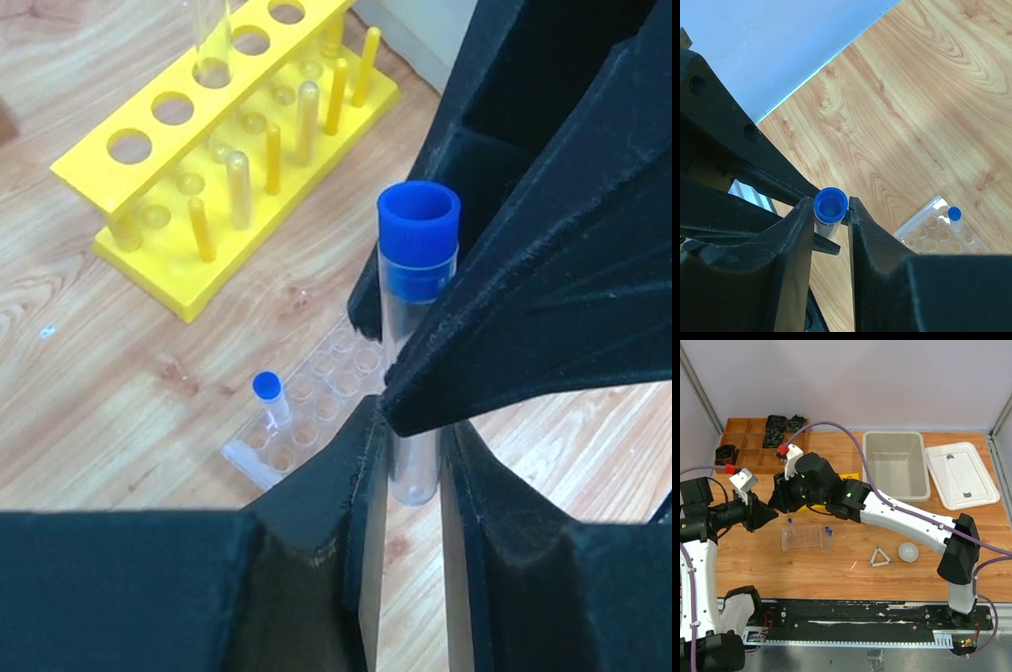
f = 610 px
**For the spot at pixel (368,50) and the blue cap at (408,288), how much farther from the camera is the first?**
294 mm

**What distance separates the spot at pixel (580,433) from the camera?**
397 mm

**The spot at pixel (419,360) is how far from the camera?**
95 mm

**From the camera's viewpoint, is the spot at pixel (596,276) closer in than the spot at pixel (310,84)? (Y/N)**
Y

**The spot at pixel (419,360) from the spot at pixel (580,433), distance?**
345 mm

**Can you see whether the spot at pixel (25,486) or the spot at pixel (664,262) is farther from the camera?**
The spot at pixel (25,486)

